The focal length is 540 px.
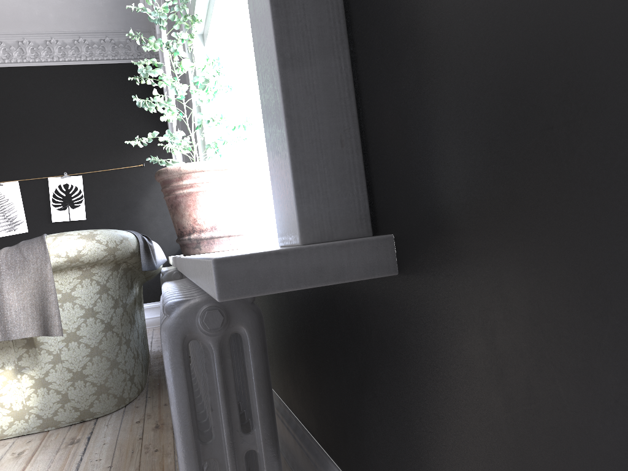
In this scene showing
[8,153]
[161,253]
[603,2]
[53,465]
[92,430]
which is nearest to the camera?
[603,2]

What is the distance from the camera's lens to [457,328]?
2.40 ft

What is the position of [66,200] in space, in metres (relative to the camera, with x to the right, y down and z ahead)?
(-3.17, -0.58, 6.96)

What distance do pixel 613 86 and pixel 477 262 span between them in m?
0.27

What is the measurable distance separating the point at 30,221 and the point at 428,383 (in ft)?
23.3

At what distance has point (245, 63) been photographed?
2.61 meters

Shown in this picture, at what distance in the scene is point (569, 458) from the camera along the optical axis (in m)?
0.55

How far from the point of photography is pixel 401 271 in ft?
2.89

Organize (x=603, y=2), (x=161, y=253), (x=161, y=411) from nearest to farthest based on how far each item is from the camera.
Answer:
(x=603, y=2) < (x=161, y=411) < (x=161, y=253)

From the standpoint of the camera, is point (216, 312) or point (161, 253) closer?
point (216, 312)

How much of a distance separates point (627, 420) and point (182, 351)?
0.99 meters

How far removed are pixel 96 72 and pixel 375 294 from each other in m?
7.18

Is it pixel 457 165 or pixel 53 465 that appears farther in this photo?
pixel 53 465

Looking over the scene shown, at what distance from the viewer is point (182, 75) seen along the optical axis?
141 inches

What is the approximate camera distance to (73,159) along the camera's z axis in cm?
701

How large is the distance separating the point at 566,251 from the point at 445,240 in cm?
23

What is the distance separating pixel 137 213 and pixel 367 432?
6594 mm

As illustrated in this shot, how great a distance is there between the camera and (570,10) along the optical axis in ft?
1.56

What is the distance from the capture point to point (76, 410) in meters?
3.21

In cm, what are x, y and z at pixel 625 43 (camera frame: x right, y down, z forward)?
(24, -16, 43)

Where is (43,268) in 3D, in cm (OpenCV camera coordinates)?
(-147, 12, 296)

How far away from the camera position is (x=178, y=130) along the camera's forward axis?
14.2ft
